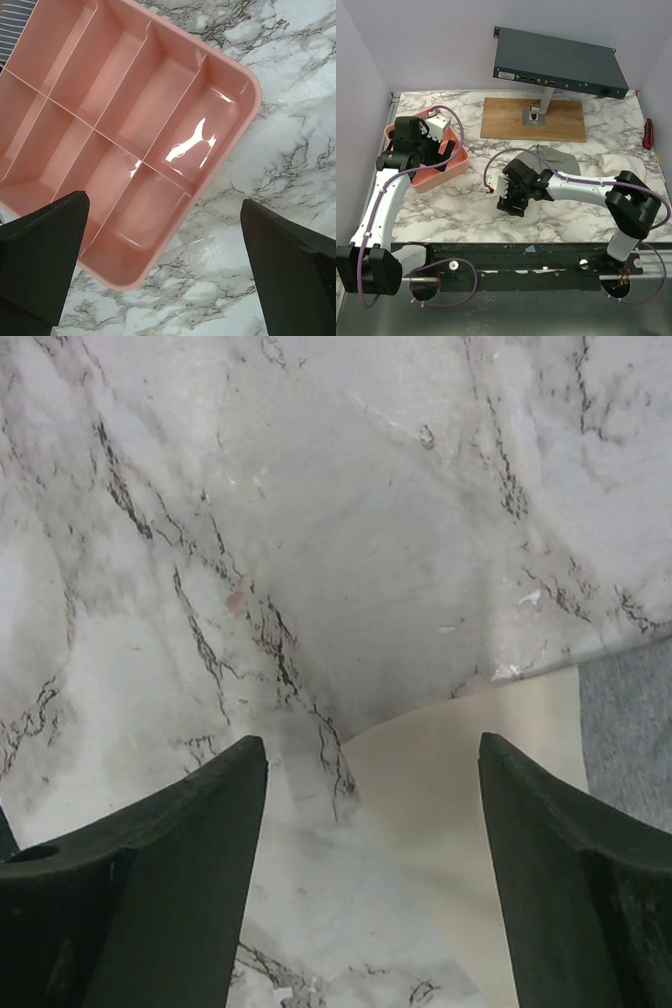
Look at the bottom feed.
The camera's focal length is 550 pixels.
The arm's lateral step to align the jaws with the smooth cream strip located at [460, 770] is 27 mm to the right.
